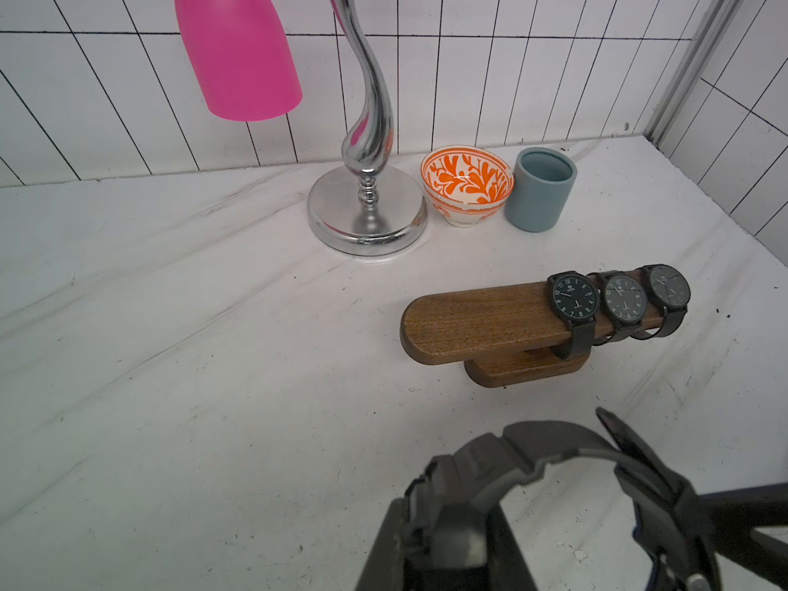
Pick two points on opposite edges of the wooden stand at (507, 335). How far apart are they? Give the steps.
True size ≈ 12.7 cm
Edge pixels: (404, 348), (566, 328)
Apparent size = √((566 − 404)² + (348 − 328)²) = 163 px
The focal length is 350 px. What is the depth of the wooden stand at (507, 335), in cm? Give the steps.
Distance = focal length × true size / apparent size = 350 × 12.7 / 163 = 27.3 cm
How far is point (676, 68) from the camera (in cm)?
61.7
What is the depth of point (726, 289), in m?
0.44
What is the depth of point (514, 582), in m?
0.07
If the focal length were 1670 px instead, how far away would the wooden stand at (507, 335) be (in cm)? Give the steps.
Distance = focal length × true size / apparent size = 1670 × 12.7 / 163 = 130.1 cm
